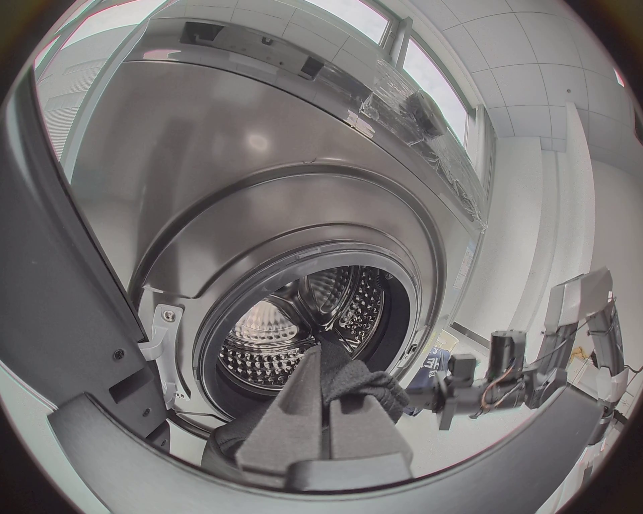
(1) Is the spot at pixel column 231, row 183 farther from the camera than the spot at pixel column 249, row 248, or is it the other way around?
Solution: spot at pixel column 249, row 248
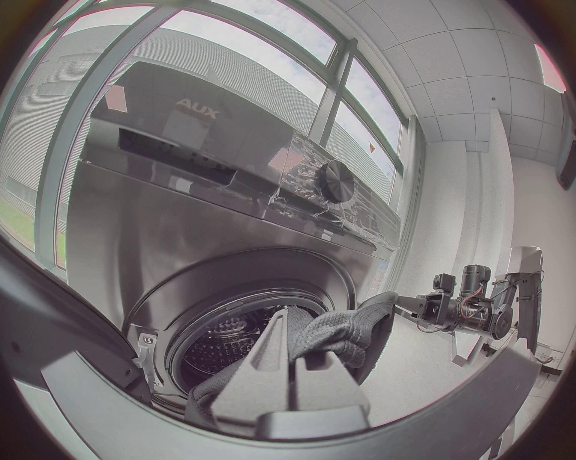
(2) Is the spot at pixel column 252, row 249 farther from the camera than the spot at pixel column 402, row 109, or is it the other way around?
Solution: spot at pixel column 402, row 109
